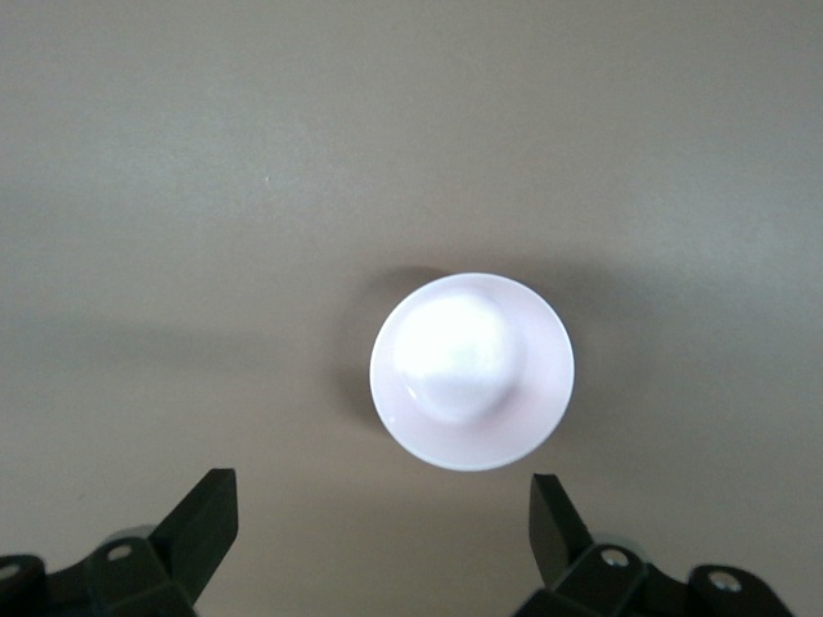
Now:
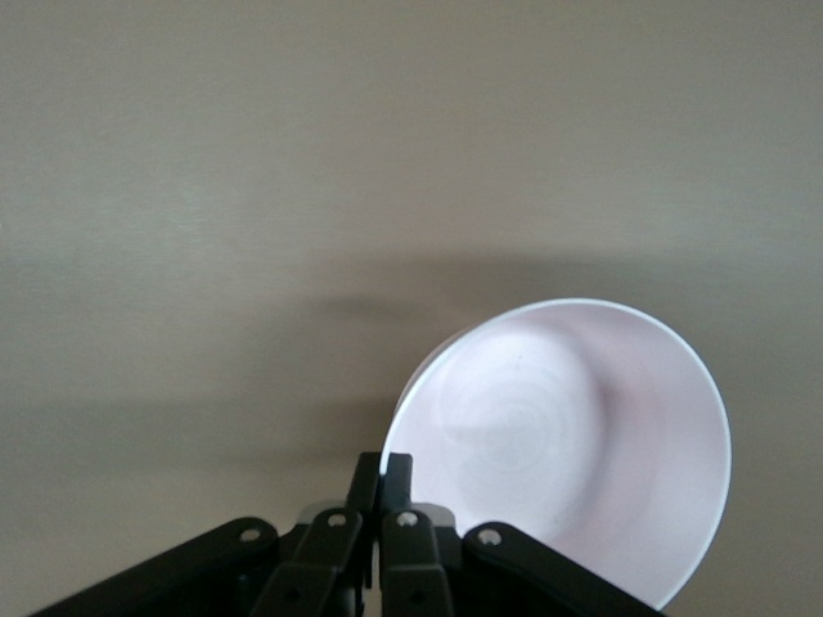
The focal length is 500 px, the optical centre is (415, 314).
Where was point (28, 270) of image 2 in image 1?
[284, 215]
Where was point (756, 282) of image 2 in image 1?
out of view
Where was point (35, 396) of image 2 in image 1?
[273, 307]
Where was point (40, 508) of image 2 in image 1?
[264, 389]
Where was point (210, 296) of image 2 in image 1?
[409, 250]
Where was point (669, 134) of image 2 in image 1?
[780, 168]
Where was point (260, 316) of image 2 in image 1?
[443, 270]
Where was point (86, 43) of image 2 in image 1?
[353, 53]
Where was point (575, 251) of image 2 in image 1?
[689, 252]
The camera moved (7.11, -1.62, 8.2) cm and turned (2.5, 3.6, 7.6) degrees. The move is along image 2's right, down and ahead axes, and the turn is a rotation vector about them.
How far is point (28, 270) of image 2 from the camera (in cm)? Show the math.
Match in image 1: (284, 215)
Lens distortion: small
With the camera's turn undone = (284, 215) rotated by (-2.5, -3.6, -7.6) degrees = (240, 256)
Disparity in x = 240 - 28 = 212 px
Pixels from centre = 240 - 415 = -175 px
Depth = (focal length × move right - pixels from centre × move ahead) / disparity = (500 × 7.11 - (-175) × 8.2) / 212 = (3555 - (-1435)) / 212 = 4990 / 212 = 23.5 cm
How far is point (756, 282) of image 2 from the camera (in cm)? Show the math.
Match in image 1: out of view, so can't triangulate
Depth ≈ 27.1 cm
